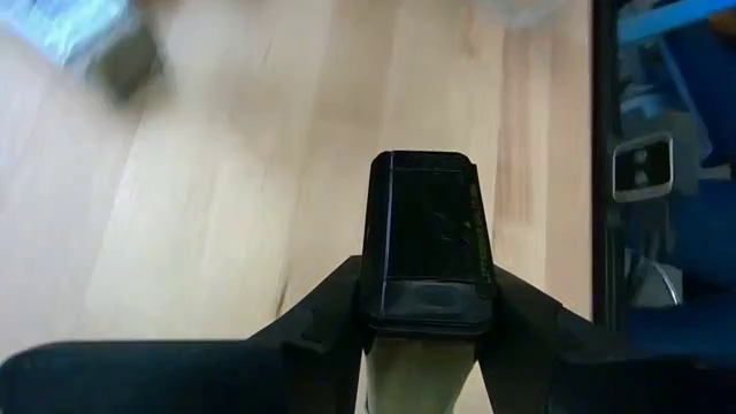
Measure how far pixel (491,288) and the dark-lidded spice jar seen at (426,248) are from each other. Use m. About 0.016 meters
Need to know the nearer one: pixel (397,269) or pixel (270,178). Pixel (397,269)
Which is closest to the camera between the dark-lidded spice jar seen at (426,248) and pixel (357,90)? The dark-lidded spice jar seen at (426,248)
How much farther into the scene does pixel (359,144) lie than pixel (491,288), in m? About 0.172 meters
